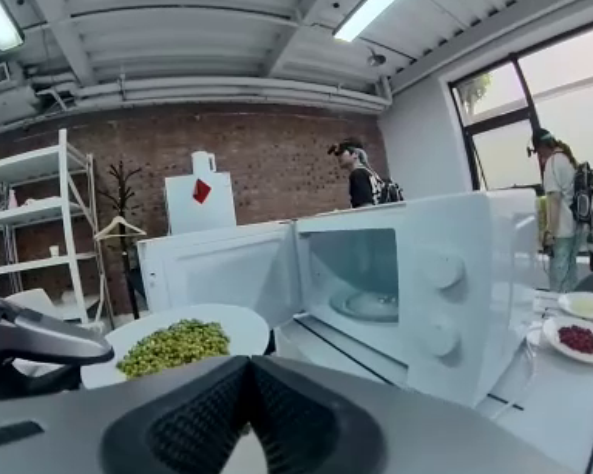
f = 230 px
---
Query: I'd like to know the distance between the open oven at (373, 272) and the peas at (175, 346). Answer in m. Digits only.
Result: 0.61
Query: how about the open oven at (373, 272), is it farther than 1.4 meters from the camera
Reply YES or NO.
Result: NO
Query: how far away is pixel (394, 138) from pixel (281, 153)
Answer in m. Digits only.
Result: 1.66
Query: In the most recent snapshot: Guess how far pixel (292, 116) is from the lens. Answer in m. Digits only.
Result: 2.59
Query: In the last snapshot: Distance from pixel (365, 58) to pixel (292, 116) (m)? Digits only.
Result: 1.09
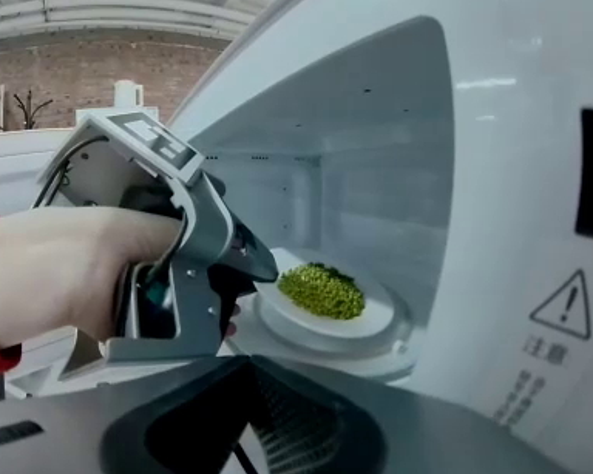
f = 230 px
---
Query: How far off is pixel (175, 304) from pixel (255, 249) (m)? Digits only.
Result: 0.10
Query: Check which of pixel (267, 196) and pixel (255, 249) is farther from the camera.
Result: pixel (267, 196)
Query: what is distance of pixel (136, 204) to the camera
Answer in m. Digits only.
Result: 0.12
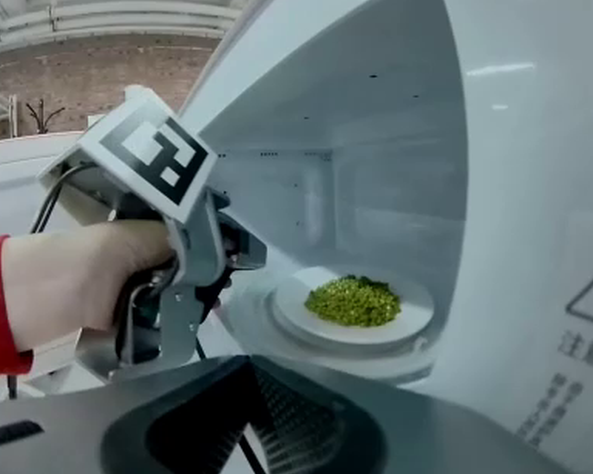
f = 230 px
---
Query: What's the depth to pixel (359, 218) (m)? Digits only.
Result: 0.40
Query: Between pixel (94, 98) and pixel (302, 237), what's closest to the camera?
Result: pixel (302, 237)
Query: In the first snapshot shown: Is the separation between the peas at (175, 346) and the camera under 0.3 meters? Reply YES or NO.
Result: YES
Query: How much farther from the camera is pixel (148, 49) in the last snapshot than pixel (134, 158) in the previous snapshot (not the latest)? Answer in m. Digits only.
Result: 1.34
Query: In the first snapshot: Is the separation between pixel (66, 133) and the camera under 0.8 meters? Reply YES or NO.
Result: NO
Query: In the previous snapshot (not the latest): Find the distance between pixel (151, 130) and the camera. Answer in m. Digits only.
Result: 0.12
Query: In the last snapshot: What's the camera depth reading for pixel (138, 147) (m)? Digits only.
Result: 0.10
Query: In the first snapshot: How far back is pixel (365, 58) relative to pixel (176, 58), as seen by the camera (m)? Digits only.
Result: 0.56
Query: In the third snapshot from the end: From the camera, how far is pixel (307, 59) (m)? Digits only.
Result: 2.22
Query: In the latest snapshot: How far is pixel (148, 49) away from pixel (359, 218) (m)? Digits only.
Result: 2.32
